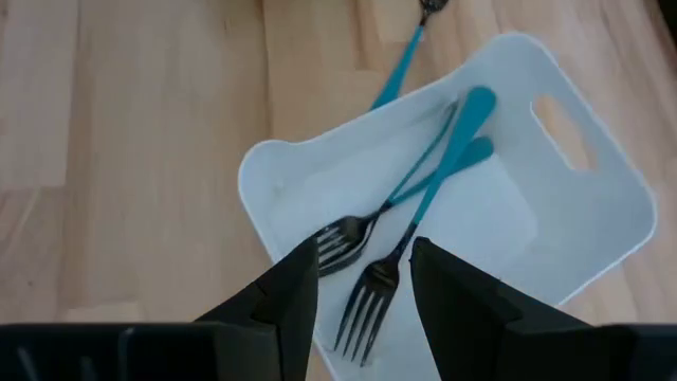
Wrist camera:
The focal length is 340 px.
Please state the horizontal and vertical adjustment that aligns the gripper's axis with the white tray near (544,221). right: 0.142 m, down: 0.053 m
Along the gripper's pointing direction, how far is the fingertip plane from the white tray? around 0.132 m
